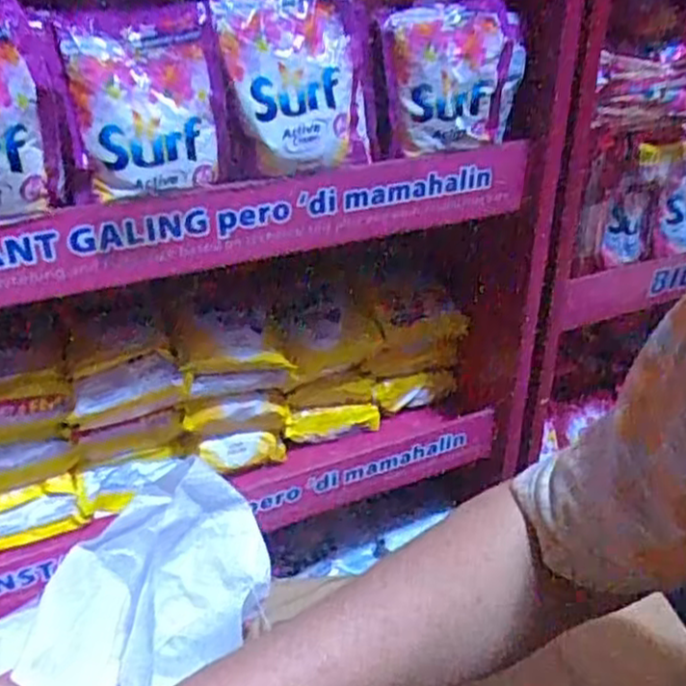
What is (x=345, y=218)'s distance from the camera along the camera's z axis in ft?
1.596

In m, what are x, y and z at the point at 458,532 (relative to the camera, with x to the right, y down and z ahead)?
(0.059, 0.097, 0.379)

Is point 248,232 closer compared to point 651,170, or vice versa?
point 248,232

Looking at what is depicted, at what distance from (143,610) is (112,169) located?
264 millimetres

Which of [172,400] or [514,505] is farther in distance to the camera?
[172,400]

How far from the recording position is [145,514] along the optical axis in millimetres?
502

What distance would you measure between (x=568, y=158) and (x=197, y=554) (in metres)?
0.395

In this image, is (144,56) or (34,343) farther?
(34,343)

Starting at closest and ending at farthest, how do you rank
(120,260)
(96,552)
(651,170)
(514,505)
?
(514,505)
(120,260)
(96,552)
(651,170)

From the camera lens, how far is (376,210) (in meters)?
0.494

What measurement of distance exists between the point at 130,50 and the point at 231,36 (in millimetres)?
57

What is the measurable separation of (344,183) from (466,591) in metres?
0.257

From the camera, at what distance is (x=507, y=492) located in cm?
38.9

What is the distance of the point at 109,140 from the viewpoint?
40.5 cm

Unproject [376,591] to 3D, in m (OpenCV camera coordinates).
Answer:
(0.016, 0.122, 0.364)

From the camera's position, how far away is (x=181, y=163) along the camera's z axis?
42.5 centimetres

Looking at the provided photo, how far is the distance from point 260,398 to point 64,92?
0.921ft

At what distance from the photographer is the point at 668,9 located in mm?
593

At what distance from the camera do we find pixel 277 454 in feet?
2.056

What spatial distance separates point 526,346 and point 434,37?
0.335 meters

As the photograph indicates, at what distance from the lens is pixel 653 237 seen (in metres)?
0.685

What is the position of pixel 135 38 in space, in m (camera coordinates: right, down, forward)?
(-0.115, -0.169, 0.408)

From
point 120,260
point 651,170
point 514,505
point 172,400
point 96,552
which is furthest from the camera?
point 651,170
